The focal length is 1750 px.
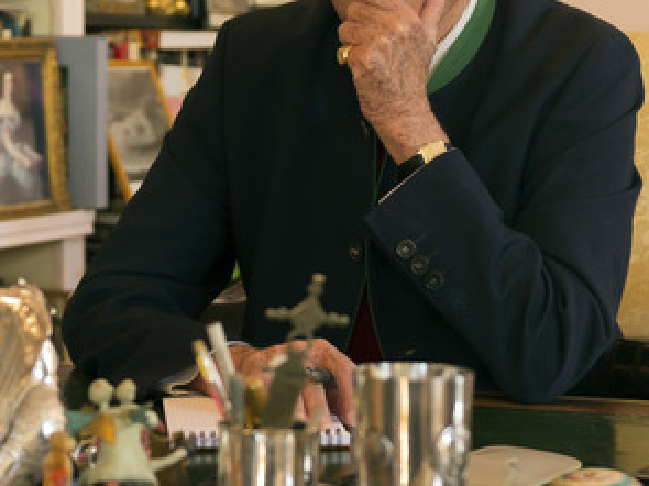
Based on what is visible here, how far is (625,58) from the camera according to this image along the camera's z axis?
2101 millimetres

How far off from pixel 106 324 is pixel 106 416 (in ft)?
2.62

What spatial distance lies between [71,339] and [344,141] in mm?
411

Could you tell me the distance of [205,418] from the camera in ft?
5.17

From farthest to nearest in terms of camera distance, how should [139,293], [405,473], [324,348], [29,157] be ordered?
[29,157], [139,293], [324,348], [405,473]

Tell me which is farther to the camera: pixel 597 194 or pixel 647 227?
pixel 647 227

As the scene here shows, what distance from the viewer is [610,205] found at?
1948mm

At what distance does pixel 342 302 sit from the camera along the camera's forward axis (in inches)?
80.9

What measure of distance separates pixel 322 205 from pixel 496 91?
0.25 metres

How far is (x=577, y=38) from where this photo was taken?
2.08 meters

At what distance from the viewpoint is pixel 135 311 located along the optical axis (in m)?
1.93

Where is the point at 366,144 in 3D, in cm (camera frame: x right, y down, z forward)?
(5, -12, 210)

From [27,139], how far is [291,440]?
3.14 metres

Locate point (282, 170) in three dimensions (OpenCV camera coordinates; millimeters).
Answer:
(-51, -88, 2120)

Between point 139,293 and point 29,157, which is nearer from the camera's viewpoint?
point 139,293

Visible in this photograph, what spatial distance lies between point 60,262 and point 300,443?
3.26 meters

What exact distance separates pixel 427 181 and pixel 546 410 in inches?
10.2

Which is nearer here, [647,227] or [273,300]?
[273,300]

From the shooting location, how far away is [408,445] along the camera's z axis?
100cm

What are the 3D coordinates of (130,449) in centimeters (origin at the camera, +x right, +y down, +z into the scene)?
(-13, 13, 113)

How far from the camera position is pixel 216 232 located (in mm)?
2180

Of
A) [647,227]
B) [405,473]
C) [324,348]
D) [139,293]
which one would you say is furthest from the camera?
[647,227]

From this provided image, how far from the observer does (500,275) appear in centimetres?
177
